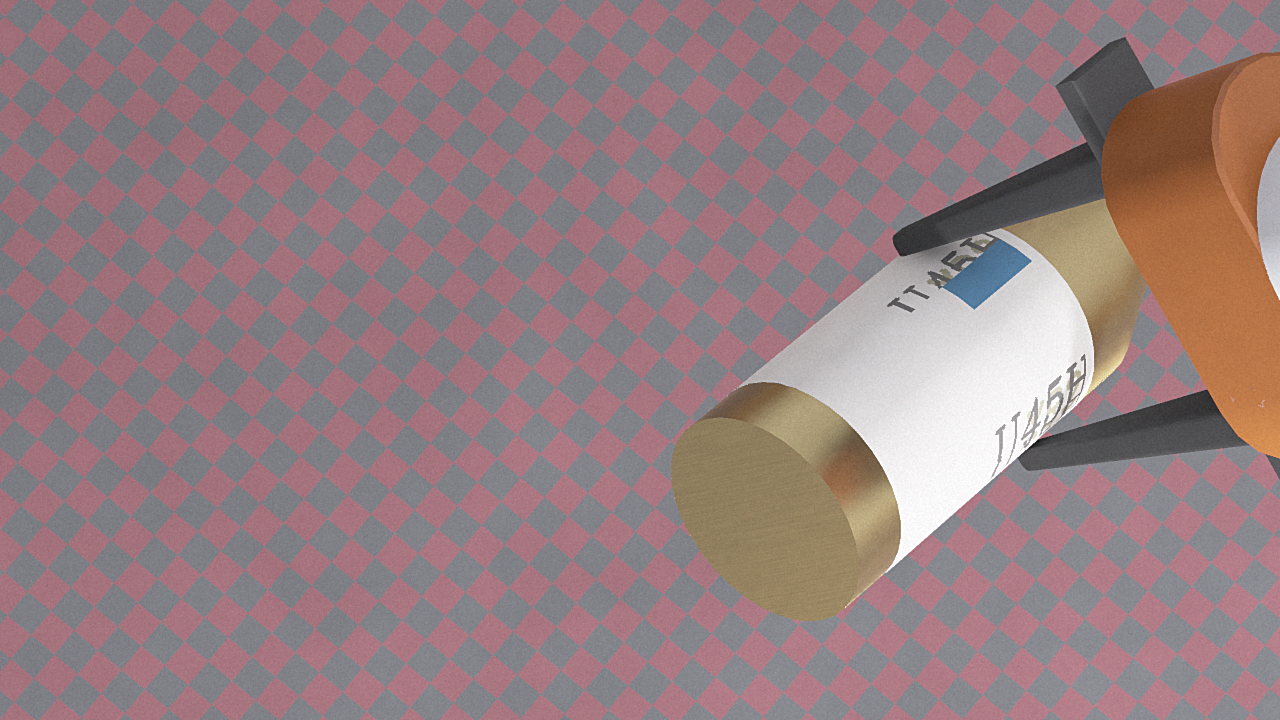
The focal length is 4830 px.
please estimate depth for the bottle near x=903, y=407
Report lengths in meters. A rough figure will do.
~1.0 m.
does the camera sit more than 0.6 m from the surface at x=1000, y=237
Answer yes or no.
Yes.
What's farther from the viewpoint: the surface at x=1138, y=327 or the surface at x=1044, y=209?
The surface at x=1138, y=327.
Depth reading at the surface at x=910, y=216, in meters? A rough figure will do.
~1.4 m.
